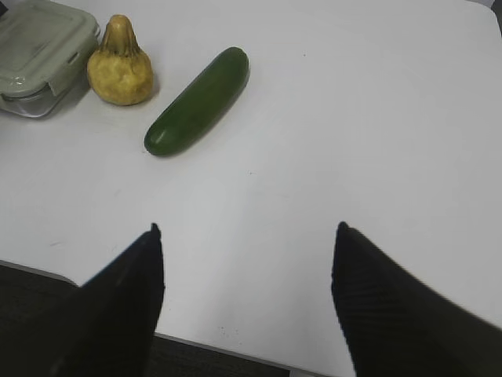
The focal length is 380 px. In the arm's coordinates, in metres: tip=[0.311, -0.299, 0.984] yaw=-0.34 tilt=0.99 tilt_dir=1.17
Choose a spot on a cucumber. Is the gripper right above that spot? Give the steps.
Cucumber: pixel (197, 100)
Spot straight below the gripper: (215, 355)
Gap right in the picture: about -0.030 m
Gap up in the picture: about 0.240 m
Picture right, in the arm's axes = (cos(yaw), sin(yaw)) = (cos(-0.34), sin(-0.34)) = (0.943, -0.333)
Picture up, in the arm's axes = (-sin(yaw), cos(yaw)) = (0.333, 0.943)
Move = gap right * picture right + gap up * picture up = -0.030 * (0.943, -0.333) + 0.240 * (0.333, 0.943) = (0.052, 0.236) m
Target = tip + move = (0.311, -0.299) + (0.052, 0.236) = (0.363, -0.063) m
Distance to move = sqrt(0.052^2 + 0.236^2) = 0.242 m
Lined up (within 0.02 m)? 0.242 >= 0.02, so no
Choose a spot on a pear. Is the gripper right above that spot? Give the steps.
Pear: pixel (120, 63)
Spot straight below the gripper: (215, 355)
Gap right in the picture: about -0.109 m
Gap up in the picture: about 0.266 m
Picture right, in the arm's axes = (cos(yaw), sin(yaw)) = (cos(-0.34), sin(-0.34)) = (0.943, -0.333)
Picture up, in the arm's axes = (-sin(yaw), cos(yaw)) = (0.333, 0.943)
Move = gap right * picture right + gap up * picture up = -0.109 * (0.943, -0.333) + 0.266 * (0.333, 0.943) = (-0.014, 0.287) m
Target = tip + move = (0.311, -0.299) + (-0.014, 0.287) = (0.297, -0.012) m
Distance to move = sqrt((-0.014)^2 + 0.287^2) = 0.287 m
Lined up (within 0.02 m)? 0.287 >= 0.02, so no
